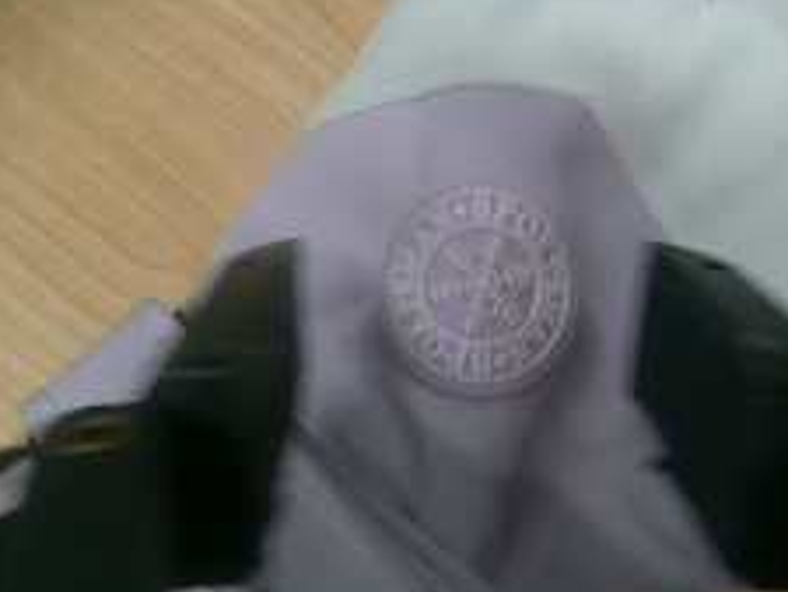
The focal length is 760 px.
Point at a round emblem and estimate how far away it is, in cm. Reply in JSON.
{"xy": [478, 285], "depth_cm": 10.7}
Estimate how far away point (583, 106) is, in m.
0.118
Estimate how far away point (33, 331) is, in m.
0.202
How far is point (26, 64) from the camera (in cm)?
24.4
